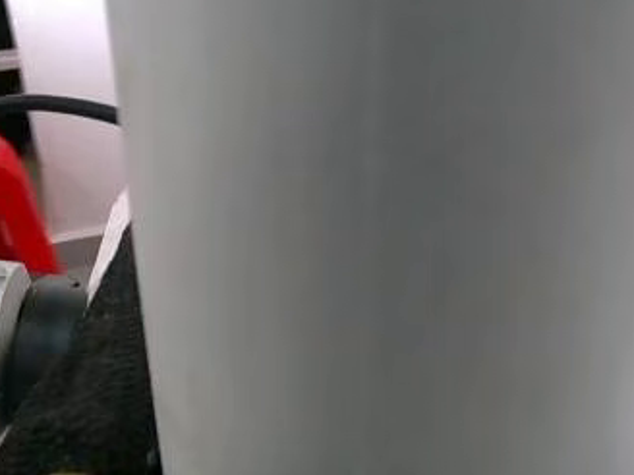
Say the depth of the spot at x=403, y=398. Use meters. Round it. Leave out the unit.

0.06

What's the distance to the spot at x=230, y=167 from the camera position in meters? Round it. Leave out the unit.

0.05

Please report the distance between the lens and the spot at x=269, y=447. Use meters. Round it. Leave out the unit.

0.06

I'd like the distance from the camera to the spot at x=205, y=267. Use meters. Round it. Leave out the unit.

0.06

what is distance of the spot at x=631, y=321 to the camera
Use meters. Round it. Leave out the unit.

0.06

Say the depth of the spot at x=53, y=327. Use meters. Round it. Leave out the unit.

0.25

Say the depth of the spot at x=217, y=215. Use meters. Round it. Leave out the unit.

0.06

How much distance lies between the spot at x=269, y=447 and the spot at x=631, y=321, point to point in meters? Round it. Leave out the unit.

0.03

